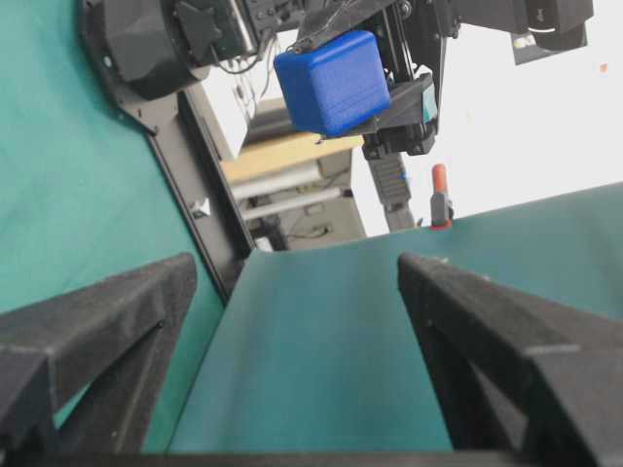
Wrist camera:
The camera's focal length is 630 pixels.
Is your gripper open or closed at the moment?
It's open.
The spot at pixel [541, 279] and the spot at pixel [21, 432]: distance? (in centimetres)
72.1 cm or so.
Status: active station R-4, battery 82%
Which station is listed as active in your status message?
Station R-4.
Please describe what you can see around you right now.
I'm looking across a green work surface, with my dark gripper fingers at the lower left and lower right. Near the top, black robotic equipment is next to a bright blue block. Behind it are a pale wall and some cluttered items in the background.
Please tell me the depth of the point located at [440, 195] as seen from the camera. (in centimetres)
Estimated at 93.0 cm.
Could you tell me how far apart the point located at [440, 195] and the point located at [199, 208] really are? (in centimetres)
Roughly 35.3 cm.
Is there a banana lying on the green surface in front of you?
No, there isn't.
